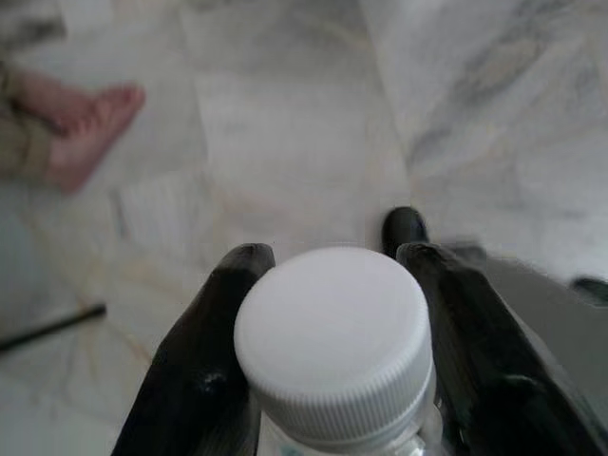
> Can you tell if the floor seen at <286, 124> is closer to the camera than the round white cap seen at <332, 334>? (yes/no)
No.
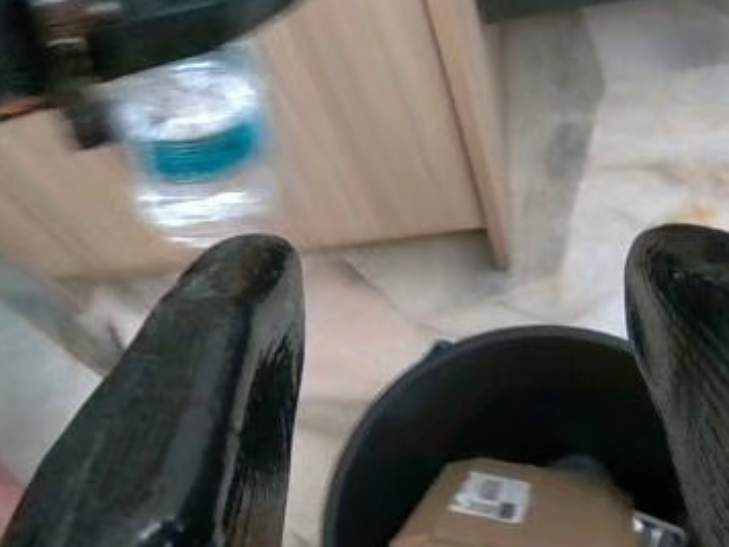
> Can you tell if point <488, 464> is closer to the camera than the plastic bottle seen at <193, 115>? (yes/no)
No.
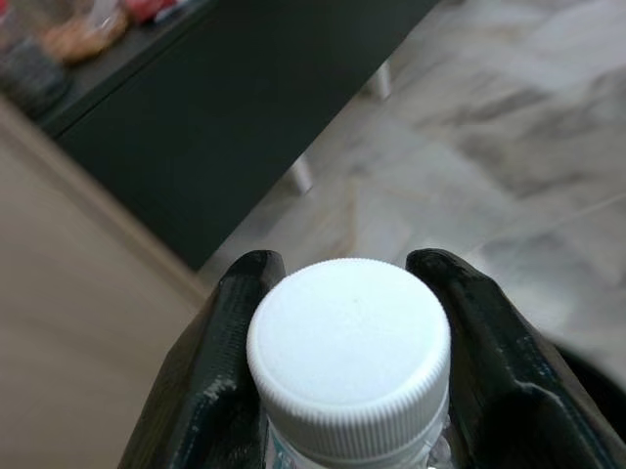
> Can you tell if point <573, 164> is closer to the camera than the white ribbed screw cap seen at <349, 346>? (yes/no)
No.
